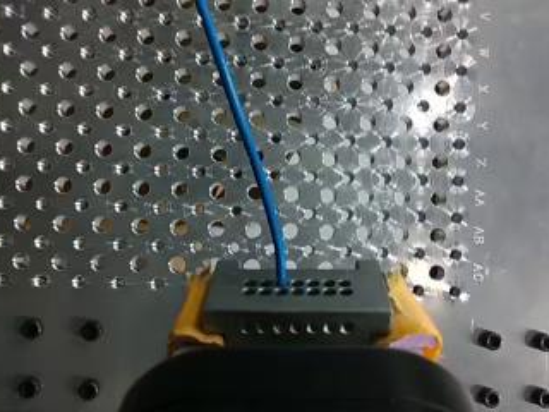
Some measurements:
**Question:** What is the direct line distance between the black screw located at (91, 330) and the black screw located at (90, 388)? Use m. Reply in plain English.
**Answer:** About 0.03 m, straight-line.

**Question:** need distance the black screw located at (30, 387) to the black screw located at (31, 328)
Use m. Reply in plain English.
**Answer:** approx 0.03 m

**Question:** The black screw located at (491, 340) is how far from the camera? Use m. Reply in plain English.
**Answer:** About 0.28 m.

